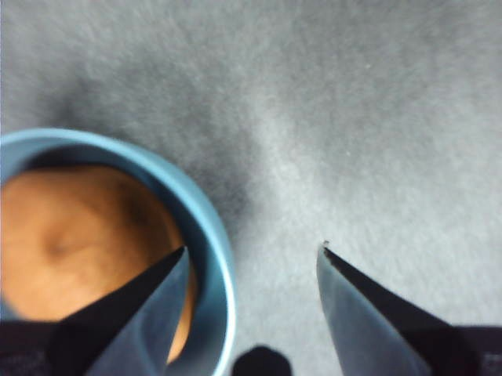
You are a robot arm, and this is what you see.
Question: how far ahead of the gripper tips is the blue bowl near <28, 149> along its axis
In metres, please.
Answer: 0.011 m

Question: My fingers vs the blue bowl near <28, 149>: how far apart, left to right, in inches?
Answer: 3.3 in to the left

